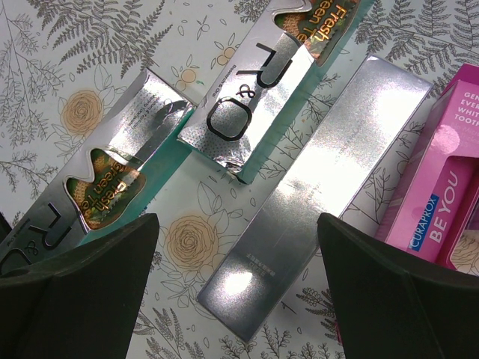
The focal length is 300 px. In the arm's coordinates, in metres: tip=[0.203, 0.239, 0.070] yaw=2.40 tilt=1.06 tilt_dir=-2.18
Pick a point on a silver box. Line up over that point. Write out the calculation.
Silver box: at (383, 95)
Where the gripper would land: (242, 221)
Gap right in the picture ≈ 0.076 m
Gap up in the picture ≈ 0.065 m
Picture right, in the arm's axes = (cos(yaw), sin(yaw)) = (cos(2.40), sin(2.40)) = (-0.737, 0.675)
Picture up, in the arm's axes = (-sin(yaw), cos(yaw)) = (-0.675, -0.737)
Move = gap right × picture right + gap up × picture up = 0.076 × (-0.737, 0.675) + 0.065 × (-0.675, -0.737) = (-0.100, 0.003) m
Goal = tip + move = (0.203, 0.239) + (-0.100, 0.003) = (0.103, 0.242) m
Distance to move = √((-0.100)² + 0.003²) = 0.100 m
Lined up before moving (within 0.02 m)? 0.100 ≥ 0.02, so no
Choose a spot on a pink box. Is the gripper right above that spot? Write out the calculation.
Pink box: at (431, 209)
Where the gripper would land: (242, 221)
Gap right in the picture ≈ 0.100 m
Gap up in the picture ≈ 0.006 m
Picture right, in the arm's axes = (cos(yaw), sin(yaw)) = (cos(2.40), sin(2.40)) = (-0.737, 0.675)
Picture up, in the arm's axes = (-sin(yaw), cos(yaw)) = (-0.675, -0.737)
Move = gap right × picture right + gap up × picture up = 0.100 × (-0.737, 0.675) + 0.006 × (-0.675, -0.737) = (-0.078, 0.063) m
Goal = tip + move = (0.203, 0.239) + (-0.078, 0.063) = (0.125, 0.302) m
Distance to move = √((-0.078)² + 0.063²) = 0.100 m
Lined up (within 0.02 m)? 0.100 ≥ 0.02, so no
